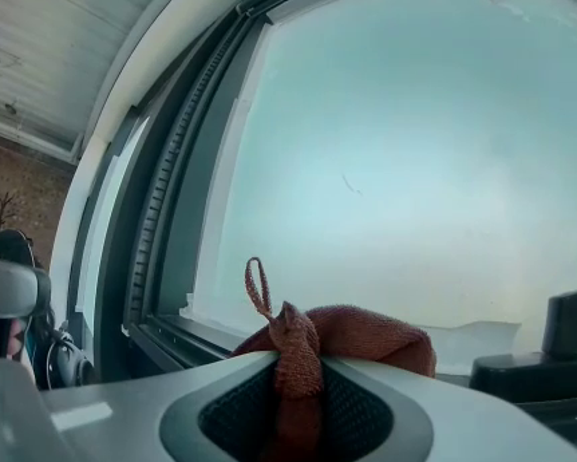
From where the picture was taken, point (201, 271) is about 28 cm away.
From where the picture was taken, point (125, 304) is about 22 cm away.
From where the picture was taken, point (417, 252) is about 14 cm away.
